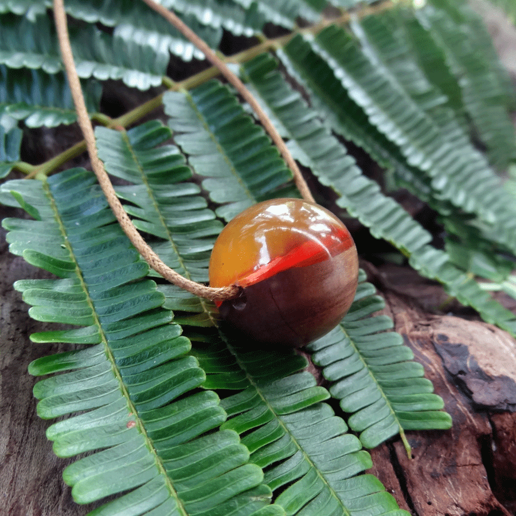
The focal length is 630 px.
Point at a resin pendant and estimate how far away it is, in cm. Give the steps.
Position in the image: (286, 270)
Edge pixels: (254, 205), (318, 337)
Size in the image = √((318 − 254)² + (337 − 205)²) = 147 px
True size ≈ 2.4 cm
Distance = focal length × true size / size in the image = 630 × 2.4 / 147 = 10.3 cm
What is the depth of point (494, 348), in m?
0.12
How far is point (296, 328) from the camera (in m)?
0.10
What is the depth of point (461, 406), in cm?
11.7
